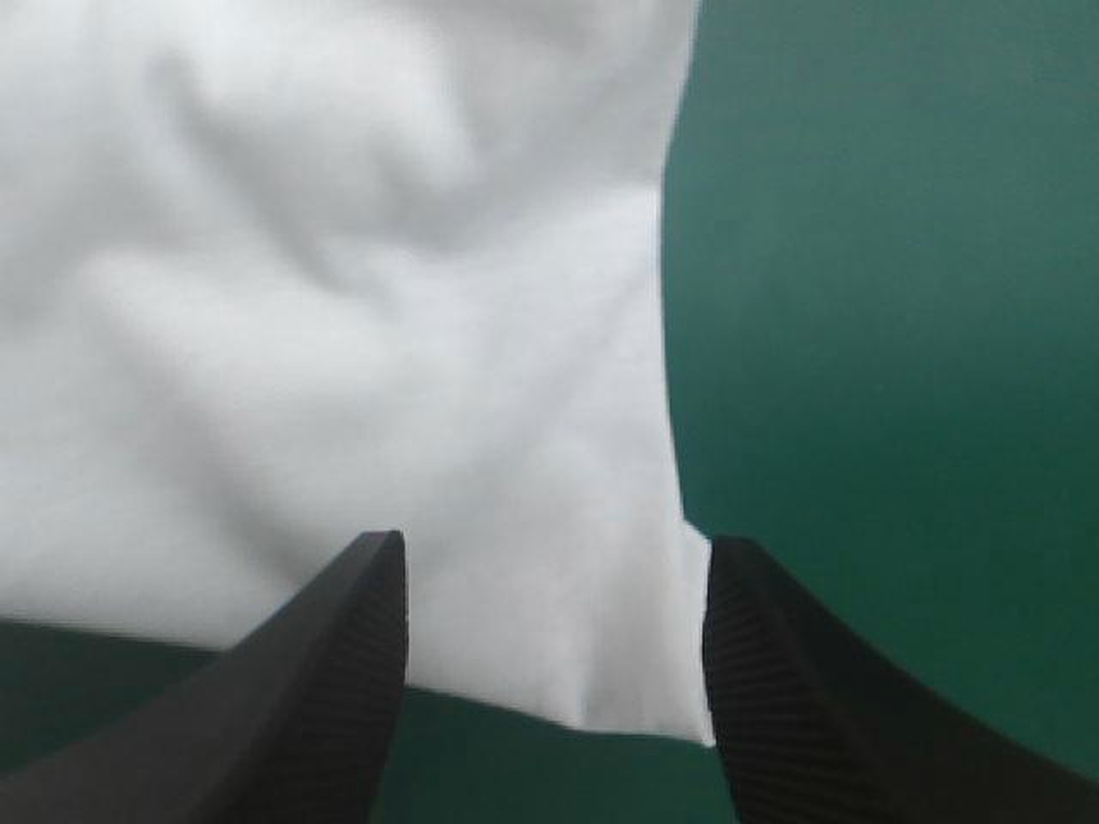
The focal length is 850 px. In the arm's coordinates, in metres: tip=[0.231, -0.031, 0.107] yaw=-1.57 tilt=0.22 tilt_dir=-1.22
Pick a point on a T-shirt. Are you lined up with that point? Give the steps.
T-shirt: pixel (346, 309)
Where the gripper would land: (520, 505)
Offset right in the picture ~ -0.028 m
Offset up in the picture ~ 0.036 m
Picture right, in the arm's axes = (cos(yaw), sin(yaw)) = (cos(-1.57), sin(-1.57)) = (0.001, -1.000)
Picture up, in the arm's axes = (-sin(yaw), cos(yaw)) = (1.000, 0.001)
Move = offset right * picture right + offset up * picture up = -0.028 * (0.001, -1.000) + 0.036 * (1.000, 0.001) = (0.036, 0.028) m
Target = tip + move = (0.231, -0.031) + (0.036, 0.028) = (0.267, -0.003) m
Length of the move = sqrt(0.036**2 + 0.028**2) = 0.046 m
Lined up (within 0.02 m)? 0.046 >= 0.02, so no
